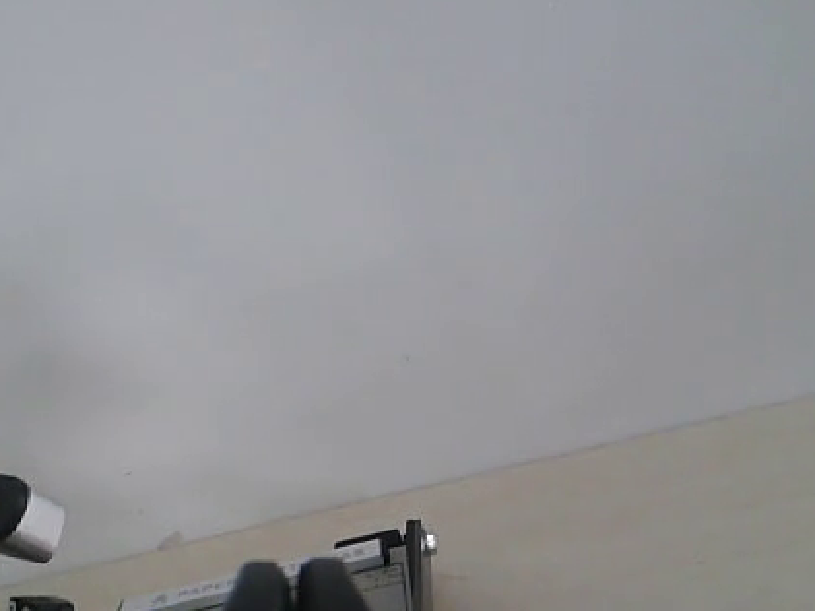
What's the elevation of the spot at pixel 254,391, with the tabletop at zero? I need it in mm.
The spot at pixel 254,391 is 105 mm above the tabletop.

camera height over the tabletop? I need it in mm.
The camera is 327 mm above the tabletop.

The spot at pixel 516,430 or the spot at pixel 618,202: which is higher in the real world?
Of the spot at pixel 516,430 and the spot at pixel 618,202, the spot at pixel 618,202 is higher.

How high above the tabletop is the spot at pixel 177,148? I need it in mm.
The spot at pixel 177,148 is 281 mm above the tabletop.

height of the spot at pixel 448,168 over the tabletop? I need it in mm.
Relative to the tabletop, the height of the spot at pixel 448,168 is 219 mm.

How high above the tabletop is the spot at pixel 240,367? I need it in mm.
Measured up from the tabletop, the spot at pixel 240,367 is at 126 mm.

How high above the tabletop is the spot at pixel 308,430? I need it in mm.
Relative to the tabletop, the height of the spot at pixel 308,430 is 66 mm.

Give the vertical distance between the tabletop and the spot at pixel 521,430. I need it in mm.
Relative to the tabletop, the height of the spot at pixel 521,430 is 25 mm.

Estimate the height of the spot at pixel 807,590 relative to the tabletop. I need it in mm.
The spot at pixel 807,590 is 0 mm above the tabletop.

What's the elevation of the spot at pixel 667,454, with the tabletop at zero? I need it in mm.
Measured up from the tabletop, the spot at pixel 667,454 is at 0 mm.

